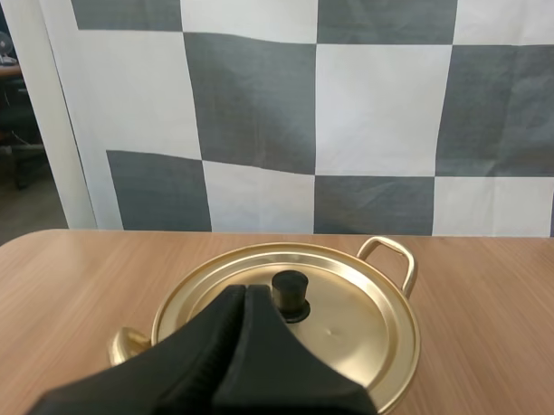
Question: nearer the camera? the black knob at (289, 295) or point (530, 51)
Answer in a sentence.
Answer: Of the two, the black knob at (289, 295) and point (530, 51), the one nearest the camera is the black knob at (289, 295).

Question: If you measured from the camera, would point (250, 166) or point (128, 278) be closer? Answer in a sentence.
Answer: Between point (250, 166) and point (128, 278), the one that comes first in depth is point (128, 278).

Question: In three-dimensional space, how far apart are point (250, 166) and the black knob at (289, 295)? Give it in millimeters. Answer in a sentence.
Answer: In the real scene, point (250, 166) and the black knob at (289, 295) are separated by 277 mm, point to point.

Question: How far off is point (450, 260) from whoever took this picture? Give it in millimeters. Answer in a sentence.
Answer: The range from the camera to point (450, 260) is 403 mm.

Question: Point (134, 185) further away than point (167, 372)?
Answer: yes

